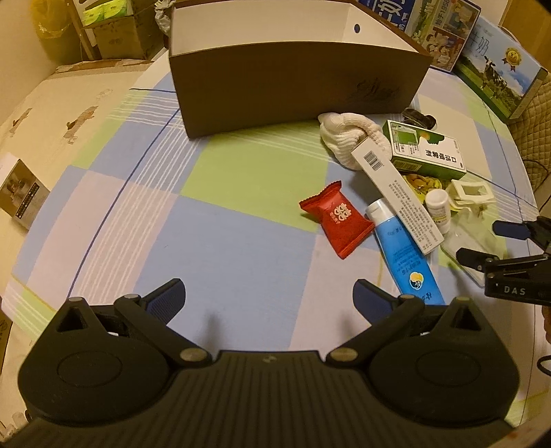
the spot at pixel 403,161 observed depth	26.8 cm
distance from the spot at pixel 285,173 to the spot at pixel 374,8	41.9 cm
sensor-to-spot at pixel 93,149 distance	29.2 cm
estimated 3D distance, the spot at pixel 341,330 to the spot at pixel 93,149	37.8 cm
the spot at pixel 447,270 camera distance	23.7 cm
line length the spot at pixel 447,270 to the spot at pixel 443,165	12.6 cm
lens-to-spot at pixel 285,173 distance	28.5 cm
